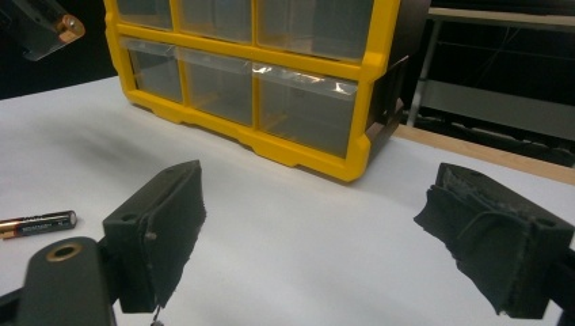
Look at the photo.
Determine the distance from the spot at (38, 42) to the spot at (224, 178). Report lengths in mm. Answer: around 179 mm
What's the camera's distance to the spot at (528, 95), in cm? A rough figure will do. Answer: around 138 cm
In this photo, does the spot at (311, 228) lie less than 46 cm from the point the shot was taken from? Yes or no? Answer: yes
